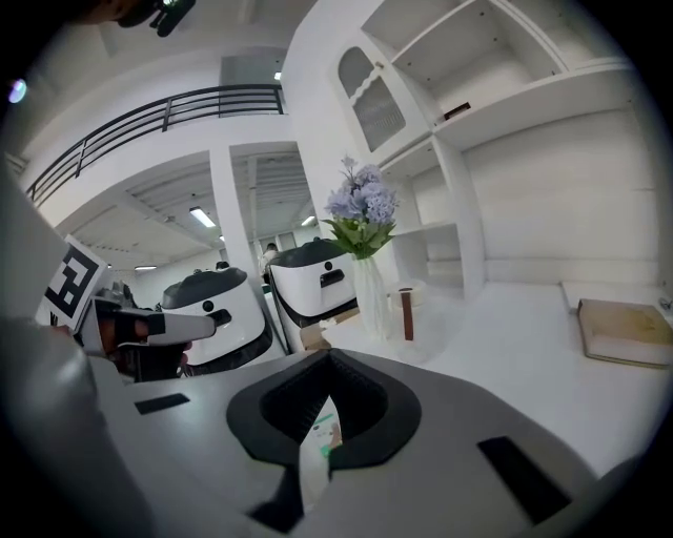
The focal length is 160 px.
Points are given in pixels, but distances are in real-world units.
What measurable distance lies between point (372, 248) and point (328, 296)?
1.992ft

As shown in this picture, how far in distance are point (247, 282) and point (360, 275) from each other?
2.333 ft

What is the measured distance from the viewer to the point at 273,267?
0.926 m

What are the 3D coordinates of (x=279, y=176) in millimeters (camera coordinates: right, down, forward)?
(-1010, -1674, 2495)

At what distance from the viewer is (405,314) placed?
0.239 m

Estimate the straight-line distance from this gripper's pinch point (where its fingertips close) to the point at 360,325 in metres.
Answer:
0.402

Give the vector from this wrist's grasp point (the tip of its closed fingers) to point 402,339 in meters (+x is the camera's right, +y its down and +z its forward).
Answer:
(0.121, 0.067, 0.145)

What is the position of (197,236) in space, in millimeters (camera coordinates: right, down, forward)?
(-3417, -824, 3147)

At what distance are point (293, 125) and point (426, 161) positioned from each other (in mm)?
1823

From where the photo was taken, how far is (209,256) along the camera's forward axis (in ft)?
11.631

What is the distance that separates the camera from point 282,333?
105.5 centimetres

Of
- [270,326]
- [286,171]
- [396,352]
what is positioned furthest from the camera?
[286,171]

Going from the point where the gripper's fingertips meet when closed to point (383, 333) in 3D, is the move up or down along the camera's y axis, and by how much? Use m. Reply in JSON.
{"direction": "down", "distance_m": 0.101}

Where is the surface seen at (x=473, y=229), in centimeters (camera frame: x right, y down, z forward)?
(43.9, -13.1, 40.9)

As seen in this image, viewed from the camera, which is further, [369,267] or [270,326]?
[270,326]

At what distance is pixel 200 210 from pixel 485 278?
129.25 inches

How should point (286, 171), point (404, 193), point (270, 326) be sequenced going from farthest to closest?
point (286, 171) → point (270, 326) → point (404, 193)

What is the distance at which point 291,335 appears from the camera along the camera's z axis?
94.1 centimetres

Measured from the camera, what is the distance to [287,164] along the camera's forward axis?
7.308 ft

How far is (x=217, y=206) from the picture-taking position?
118.9 cm

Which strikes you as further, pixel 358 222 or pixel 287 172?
pixel 287 172

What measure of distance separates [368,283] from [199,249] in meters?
4.784

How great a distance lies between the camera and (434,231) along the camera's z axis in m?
0.653

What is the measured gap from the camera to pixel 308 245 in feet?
2.925

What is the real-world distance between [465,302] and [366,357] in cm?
48.4

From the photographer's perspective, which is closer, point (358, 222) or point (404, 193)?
point (358, 222)

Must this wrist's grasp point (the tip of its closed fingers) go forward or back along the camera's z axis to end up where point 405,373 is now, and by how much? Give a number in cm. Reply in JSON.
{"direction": "back", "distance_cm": 3.3}
